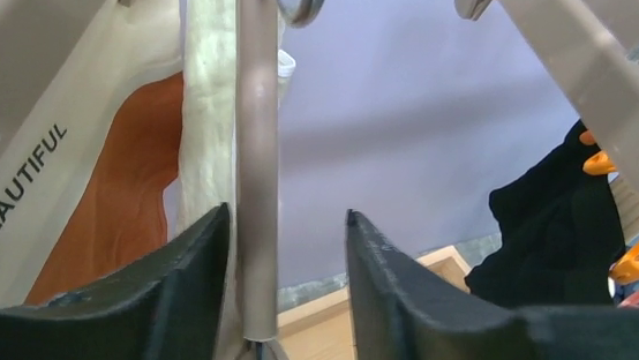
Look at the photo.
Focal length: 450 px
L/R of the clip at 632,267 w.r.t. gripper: right
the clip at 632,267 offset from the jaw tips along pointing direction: 74 millimetres
